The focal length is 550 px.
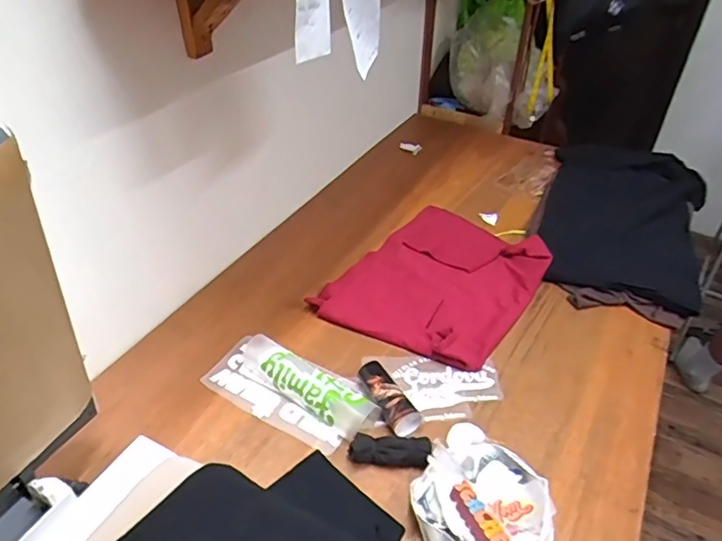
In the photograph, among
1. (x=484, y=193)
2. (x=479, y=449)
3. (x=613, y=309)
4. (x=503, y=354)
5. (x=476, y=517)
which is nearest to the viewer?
(x=476, y=517)

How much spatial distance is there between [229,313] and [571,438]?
0.68 metres

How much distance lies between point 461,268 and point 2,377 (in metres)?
0.93

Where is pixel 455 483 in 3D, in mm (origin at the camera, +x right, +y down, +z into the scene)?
(141, 318, 825)

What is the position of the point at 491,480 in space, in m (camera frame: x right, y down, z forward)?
(0.199, 0.321, 0.846)

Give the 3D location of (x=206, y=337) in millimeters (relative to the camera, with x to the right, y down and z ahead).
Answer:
(-302, 131, 1081)

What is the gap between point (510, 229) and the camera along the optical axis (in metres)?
1.39

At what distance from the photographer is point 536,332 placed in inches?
44.78

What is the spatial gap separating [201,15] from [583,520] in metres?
0.97

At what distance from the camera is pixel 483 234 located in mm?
1389

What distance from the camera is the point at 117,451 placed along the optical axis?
88.4 cm

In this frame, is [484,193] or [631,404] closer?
[631,404]

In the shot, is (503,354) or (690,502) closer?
(503,354)

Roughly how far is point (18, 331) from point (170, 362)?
484 millimetres

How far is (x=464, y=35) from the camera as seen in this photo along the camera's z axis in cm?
175.7

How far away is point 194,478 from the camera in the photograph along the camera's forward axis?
72.1 cm

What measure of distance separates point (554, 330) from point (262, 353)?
594mm

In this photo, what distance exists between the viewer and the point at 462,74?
1.82 meters

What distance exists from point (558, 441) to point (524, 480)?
0.13 meters

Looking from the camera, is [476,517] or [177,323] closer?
[476,517]

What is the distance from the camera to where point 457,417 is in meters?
0.95

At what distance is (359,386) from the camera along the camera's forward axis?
98.0 cm

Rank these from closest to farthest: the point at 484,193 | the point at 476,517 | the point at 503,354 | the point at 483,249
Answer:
the point at 476,517, the point at 503,354, the point at 483,249, the point at 484,193
